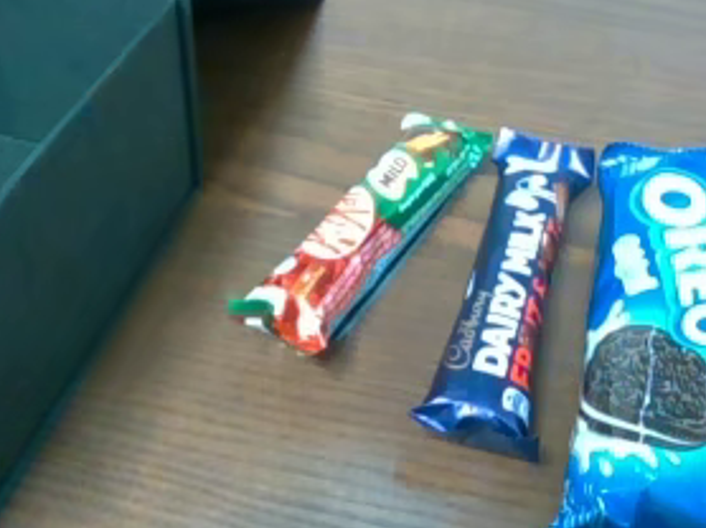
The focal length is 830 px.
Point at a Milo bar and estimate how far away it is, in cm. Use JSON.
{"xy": [311, 298], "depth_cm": 26.0}
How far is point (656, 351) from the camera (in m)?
0.23
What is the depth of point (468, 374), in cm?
24.6
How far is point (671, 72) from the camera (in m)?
0.39
